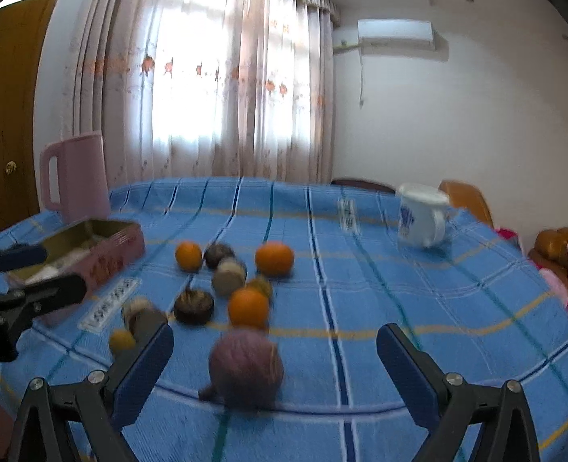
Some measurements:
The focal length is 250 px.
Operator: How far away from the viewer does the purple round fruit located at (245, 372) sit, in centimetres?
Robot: Estimated at 11.6 cm.
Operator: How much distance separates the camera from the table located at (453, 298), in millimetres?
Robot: I'd say 247 mm.
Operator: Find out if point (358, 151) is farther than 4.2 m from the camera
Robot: No
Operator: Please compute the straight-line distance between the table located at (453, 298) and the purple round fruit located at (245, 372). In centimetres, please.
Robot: Straight line: 26.6 cm.
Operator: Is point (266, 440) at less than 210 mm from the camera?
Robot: Yes
